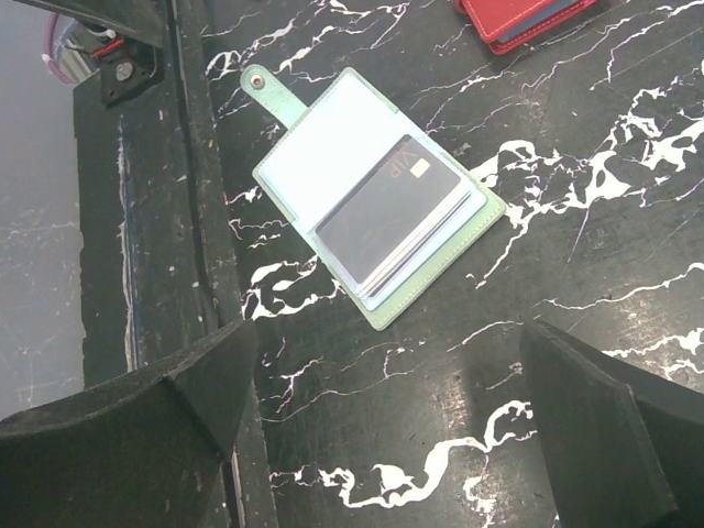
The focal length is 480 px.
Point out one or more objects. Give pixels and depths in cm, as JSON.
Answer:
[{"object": "light blue card", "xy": [317, 143], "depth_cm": 32.7}, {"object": "black card", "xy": [388, 209], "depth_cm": 28.7}]

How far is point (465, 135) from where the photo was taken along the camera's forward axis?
0.29 meters

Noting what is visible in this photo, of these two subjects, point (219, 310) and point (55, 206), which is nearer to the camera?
point (219, 310)

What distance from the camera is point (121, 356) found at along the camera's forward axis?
0.38 meters

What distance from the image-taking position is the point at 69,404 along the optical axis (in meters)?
0.09

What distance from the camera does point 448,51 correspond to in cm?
31.1

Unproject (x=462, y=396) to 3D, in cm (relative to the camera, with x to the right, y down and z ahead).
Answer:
(6.0, 7.1, 25.1)

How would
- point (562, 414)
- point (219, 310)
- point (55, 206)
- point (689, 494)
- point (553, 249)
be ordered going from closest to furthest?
1. point (689, 494)
2. point (562, 414)
3. point (553, 249)
4. point (219, 310)
5. point (55, 206)

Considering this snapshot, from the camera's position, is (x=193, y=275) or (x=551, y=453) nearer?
(x=551, y=453)

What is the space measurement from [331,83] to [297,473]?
0.27 meters

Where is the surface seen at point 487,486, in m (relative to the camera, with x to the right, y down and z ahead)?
(0.069, 0.113, 0.234)

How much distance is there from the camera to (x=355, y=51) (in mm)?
349

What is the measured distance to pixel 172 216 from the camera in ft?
1.30

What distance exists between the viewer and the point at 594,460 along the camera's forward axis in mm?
88

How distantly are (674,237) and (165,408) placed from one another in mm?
236

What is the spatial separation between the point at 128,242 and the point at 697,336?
0.40 metres

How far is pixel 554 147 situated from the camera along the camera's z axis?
261mm
